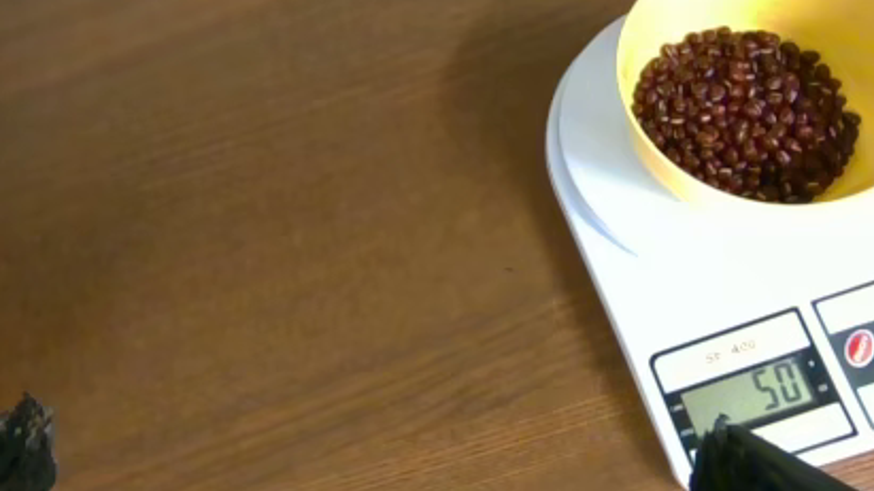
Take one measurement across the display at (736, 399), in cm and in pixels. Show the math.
Actual size ~ 5.1 cm
Edges: (689, 415), (804, 378)
Size in pixels = sqrt((804 - 689)**2 + (415 - 378)**2) = 121 px
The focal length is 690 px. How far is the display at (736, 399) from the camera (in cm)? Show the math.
Depth = focal length * actual size / size in pixels = 690 * 5.1 / 121 = 29.1 cm
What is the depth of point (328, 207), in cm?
37.6
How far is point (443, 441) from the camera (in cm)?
32.3
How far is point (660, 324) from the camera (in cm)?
30.3
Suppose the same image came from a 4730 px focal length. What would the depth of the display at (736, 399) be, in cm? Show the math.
Depth = focal length * actual size / size in pixels = 4730 * 5.1 / 121 = 199.4 cm
